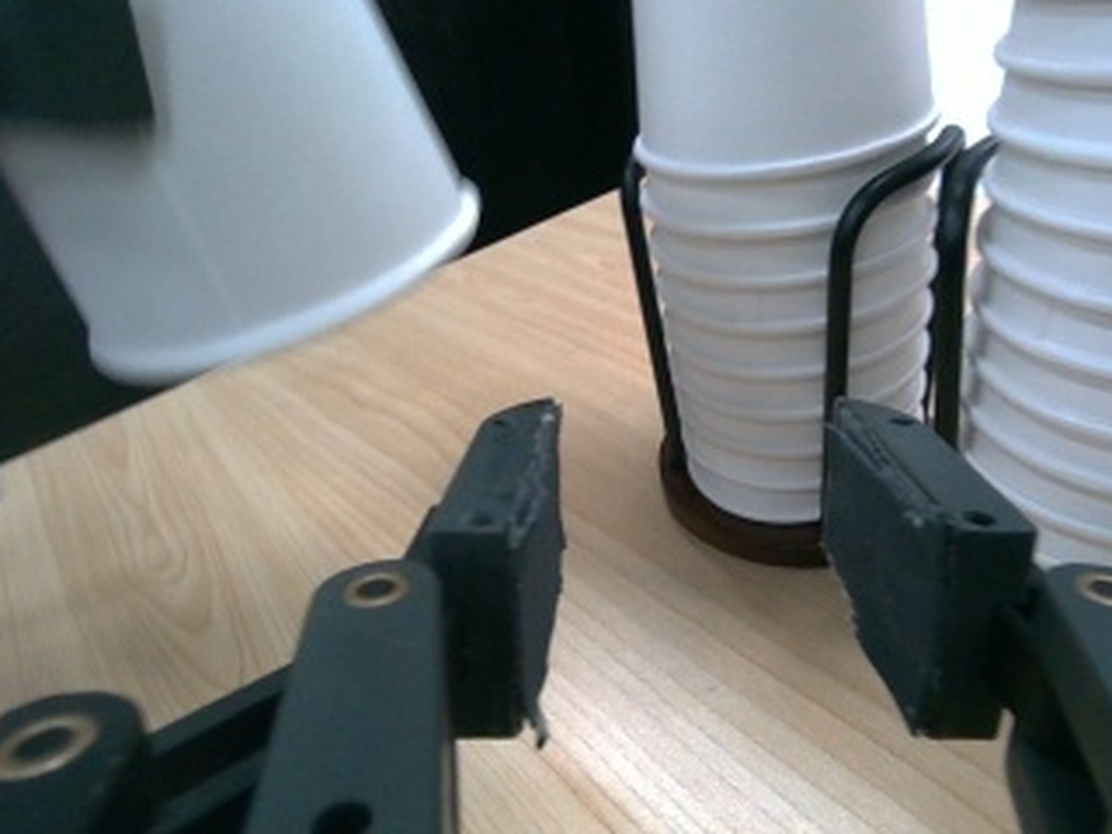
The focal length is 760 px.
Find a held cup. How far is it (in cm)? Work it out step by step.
Location: (241, 172)
Endpoints: (49, 255), (407, 77)
Span in pixels = √((407 − 49)² + (255 − 77)²) = 400 px
Physical span ≈ 7.1 cm
Distance = focal length × physical span / span in pixels = 760 × 7.1 / 400 = 13.5 cm
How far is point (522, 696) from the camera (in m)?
0.076
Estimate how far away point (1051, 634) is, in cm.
6.6
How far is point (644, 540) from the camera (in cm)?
27.8
